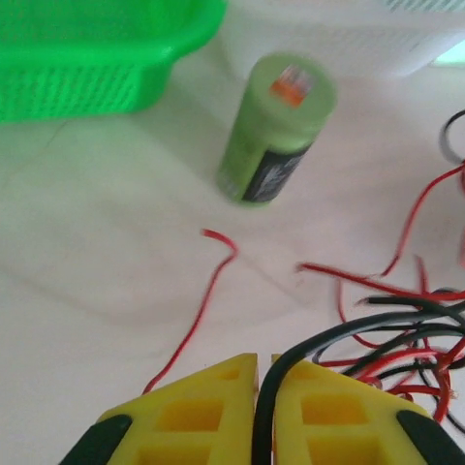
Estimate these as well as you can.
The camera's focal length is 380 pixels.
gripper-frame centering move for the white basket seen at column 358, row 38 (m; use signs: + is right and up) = 0.068, 0.080
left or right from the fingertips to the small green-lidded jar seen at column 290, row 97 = right
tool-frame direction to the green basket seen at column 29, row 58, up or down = up
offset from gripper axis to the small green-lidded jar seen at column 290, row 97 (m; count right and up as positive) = 0.015, 0.049
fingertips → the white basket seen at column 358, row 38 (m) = 0.254
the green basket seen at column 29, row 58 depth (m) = 0.180
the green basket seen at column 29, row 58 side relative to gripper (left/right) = left
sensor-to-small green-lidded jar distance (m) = 0.201
